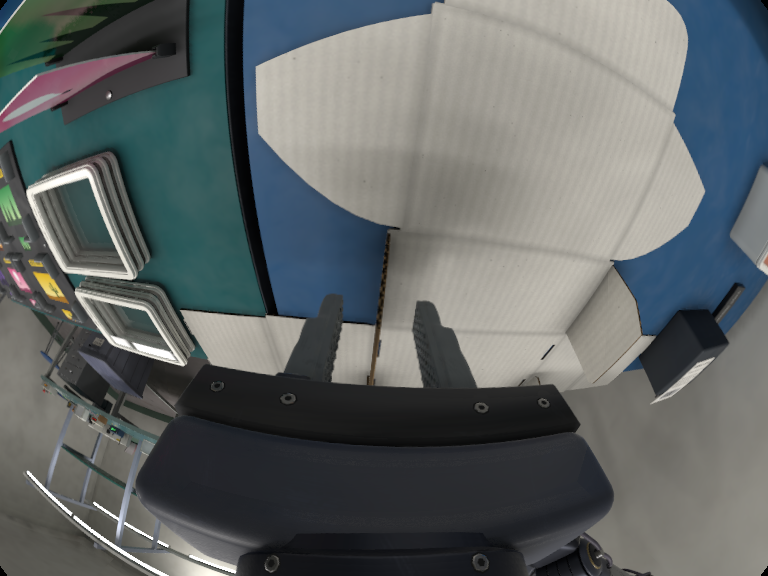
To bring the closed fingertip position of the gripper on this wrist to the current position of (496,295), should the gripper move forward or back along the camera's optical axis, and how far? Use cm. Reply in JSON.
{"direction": "forward", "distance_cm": 5.8}

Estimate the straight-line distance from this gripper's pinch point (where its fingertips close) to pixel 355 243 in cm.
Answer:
5.6

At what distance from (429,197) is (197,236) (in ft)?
0.571

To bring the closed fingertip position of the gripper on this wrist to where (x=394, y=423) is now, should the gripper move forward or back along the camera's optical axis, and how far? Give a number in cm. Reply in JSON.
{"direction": "back", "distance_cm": 10.0}

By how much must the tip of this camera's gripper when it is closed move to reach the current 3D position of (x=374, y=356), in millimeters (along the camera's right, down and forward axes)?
(-2, 26, 1)

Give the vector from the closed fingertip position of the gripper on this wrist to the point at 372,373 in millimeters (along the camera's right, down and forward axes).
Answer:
(-4, 41, 15)

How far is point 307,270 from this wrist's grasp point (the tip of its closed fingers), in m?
0.077

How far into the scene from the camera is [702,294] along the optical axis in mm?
222

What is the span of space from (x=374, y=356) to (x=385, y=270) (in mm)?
50

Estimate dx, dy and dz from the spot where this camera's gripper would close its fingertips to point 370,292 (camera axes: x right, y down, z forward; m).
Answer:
(-0.008, -0.011, 0.062)

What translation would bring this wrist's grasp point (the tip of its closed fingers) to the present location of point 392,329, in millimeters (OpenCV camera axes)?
(11, 23, 88)

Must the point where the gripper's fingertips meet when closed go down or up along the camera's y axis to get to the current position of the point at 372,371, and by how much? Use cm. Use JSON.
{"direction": "down", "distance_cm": 3.9}

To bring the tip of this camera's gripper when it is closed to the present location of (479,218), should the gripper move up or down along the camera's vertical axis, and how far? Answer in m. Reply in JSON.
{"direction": "up", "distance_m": 0.059}

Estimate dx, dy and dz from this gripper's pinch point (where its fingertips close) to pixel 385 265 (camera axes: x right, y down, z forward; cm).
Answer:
(0.4, -2.7, -0.1)

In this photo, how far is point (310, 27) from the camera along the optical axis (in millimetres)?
99

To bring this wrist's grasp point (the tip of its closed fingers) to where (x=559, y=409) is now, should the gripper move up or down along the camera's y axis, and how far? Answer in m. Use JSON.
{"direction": "down", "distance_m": 0.021}

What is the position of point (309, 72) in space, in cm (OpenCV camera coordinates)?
(-3.8, -11.0, 11.4)

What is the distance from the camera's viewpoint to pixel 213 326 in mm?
257

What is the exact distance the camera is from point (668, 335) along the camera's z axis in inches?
10.07
